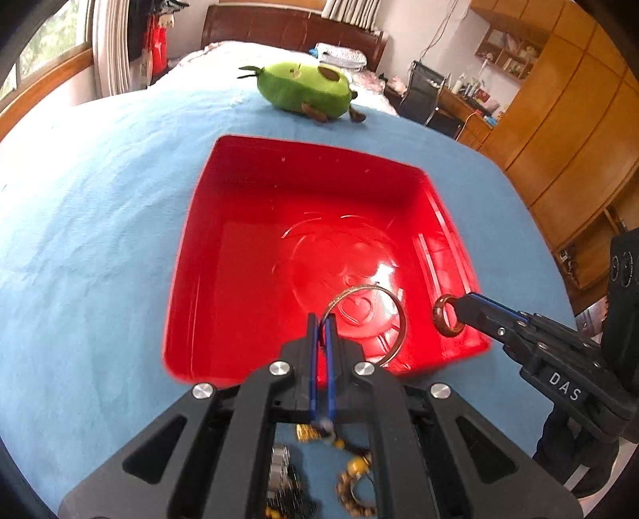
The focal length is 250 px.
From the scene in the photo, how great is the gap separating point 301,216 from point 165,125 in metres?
0.285

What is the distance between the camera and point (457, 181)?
0.415 metres

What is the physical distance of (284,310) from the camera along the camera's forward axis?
200 mm

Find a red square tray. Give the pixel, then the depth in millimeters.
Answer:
[315, 168], 251 millimeters

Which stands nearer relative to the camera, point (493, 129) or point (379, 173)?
point (379, 173)

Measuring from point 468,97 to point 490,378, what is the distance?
2.861 meters

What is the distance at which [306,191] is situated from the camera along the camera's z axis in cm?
27.4

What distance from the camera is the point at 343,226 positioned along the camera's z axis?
26.4 centimetres

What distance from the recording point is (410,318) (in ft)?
0.750

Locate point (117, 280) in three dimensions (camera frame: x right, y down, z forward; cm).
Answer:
(-18.3, 1.6, 16.4)

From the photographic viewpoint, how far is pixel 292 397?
0.069 m

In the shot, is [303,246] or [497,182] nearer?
[303,246]

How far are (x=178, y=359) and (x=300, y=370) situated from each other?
0.100 m

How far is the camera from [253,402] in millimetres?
60

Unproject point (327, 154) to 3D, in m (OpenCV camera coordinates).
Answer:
(0.007, -0.113, 0.239)

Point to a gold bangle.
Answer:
(395,311)

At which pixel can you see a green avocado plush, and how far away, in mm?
[303,90], 313 mm

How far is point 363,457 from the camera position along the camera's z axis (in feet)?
0.488

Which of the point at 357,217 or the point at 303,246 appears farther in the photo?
the point at 357,217

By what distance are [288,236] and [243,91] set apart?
37.5 cm
